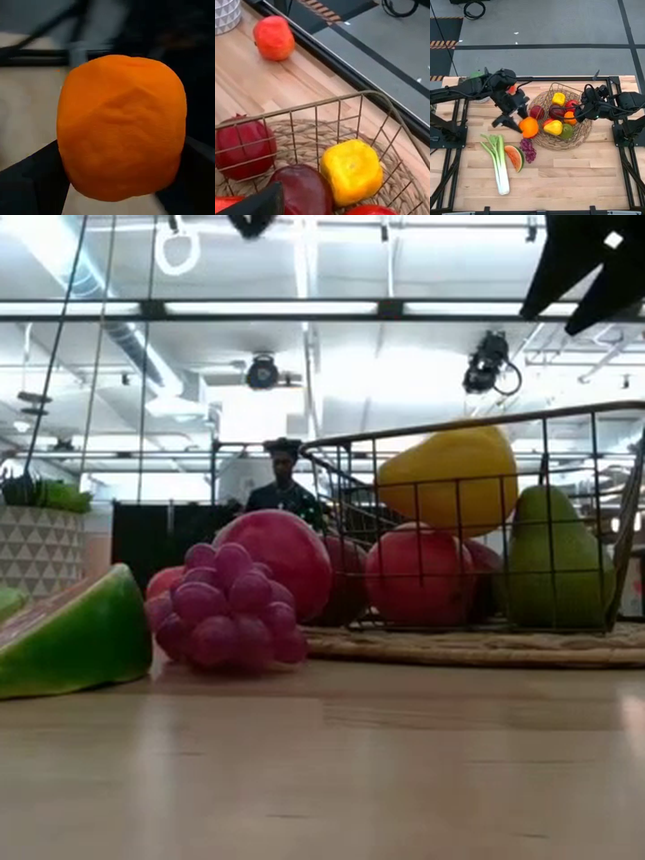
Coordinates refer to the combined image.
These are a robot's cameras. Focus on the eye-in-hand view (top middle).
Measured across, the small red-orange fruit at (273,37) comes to 7 cm.
